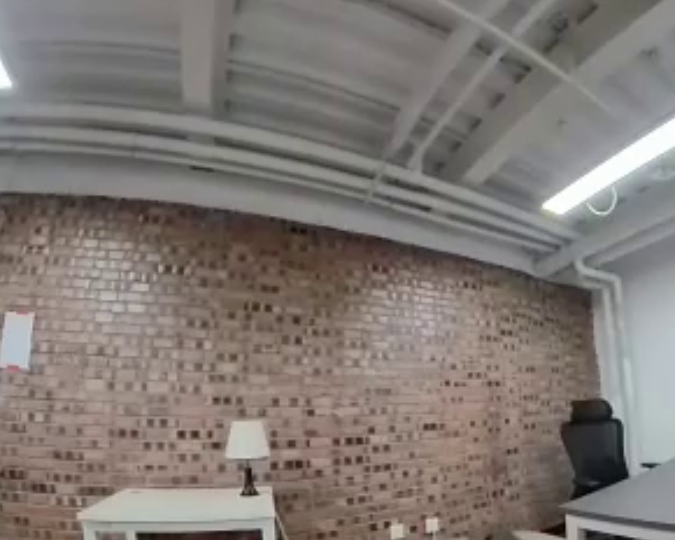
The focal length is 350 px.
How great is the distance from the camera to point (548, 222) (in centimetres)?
230.6

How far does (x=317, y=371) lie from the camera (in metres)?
2.044

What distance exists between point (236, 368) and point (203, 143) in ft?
4.299

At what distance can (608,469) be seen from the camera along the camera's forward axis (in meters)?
1.477

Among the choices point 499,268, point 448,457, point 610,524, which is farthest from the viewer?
point 499,268

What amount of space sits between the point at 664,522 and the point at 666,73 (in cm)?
222.8

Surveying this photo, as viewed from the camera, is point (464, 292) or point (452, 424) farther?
point (464, 292)

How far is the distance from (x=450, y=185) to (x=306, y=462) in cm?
185.5

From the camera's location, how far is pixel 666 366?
183.8 cm

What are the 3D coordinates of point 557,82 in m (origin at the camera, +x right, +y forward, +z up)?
(0.950, 1.441, 0.973)

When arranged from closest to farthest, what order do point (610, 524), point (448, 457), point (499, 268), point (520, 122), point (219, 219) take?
point (610, 524)
point (520, 122)
point (448, 457)
point (219, 219)
point (499, 268)

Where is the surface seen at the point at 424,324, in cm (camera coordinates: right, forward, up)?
(57.2, 230.4, -35.7)

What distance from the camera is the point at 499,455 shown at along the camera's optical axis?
2.024 meters

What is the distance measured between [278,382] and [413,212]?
136.2cm

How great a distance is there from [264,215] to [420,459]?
181.5 centimetres

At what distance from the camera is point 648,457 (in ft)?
5.812

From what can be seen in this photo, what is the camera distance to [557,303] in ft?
8.794

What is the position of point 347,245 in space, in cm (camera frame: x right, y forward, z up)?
(6.5, 240.4, 16.1)

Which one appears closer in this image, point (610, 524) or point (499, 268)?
point (610, 524)

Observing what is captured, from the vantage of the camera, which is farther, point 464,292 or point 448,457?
point 464,292

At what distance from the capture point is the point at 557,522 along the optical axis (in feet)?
6.096

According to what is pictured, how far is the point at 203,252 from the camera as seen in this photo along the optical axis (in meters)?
2.172

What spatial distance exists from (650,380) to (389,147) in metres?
2.654
